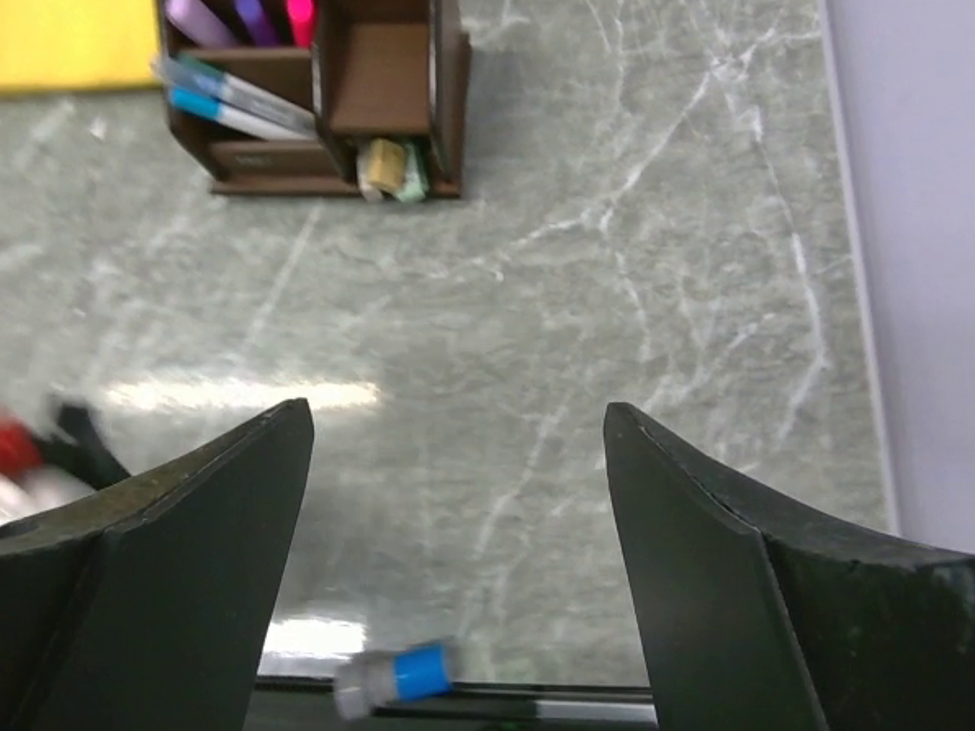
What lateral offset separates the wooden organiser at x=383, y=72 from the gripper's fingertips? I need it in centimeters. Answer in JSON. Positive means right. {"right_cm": -6.0}
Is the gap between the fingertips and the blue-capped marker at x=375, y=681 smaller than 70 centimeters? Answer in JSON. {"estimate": true}
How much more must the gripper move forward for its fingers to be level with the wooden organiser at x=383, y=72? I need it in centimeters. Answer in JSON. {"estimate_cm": 32.9}
